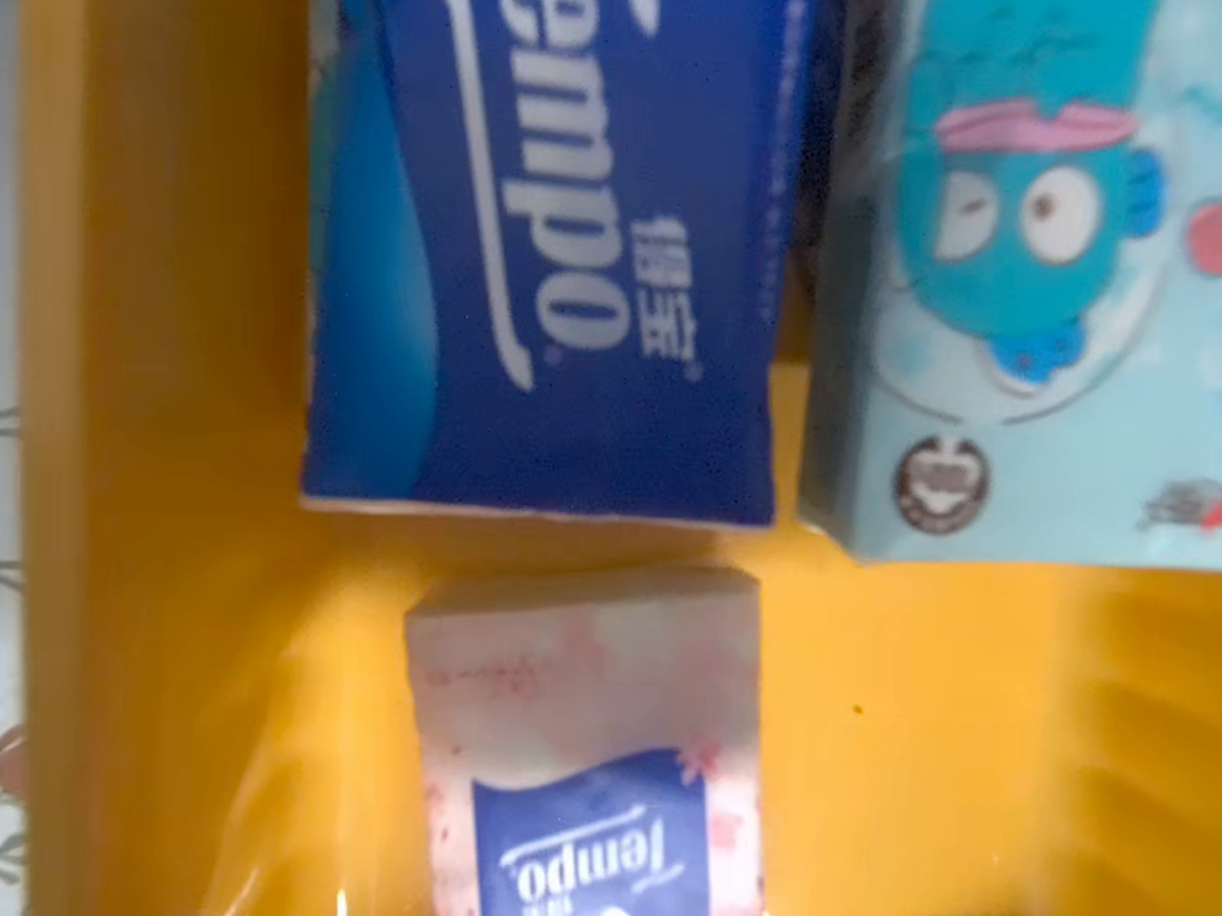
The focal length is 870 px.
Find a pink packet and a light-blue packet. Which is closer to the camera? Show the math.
Pink packet: at (582, 686), depth ≈ 12.0 cm
Light-blue packet: at (1100, 22), depth ≈ 9.1 cm
Compare the depths: 9.1 < 12.0
Closer to the camera: light-blue packet
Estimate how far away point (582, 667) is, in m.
0.120
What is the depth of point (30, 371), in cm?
7.7
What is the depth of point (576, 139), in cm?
8.4
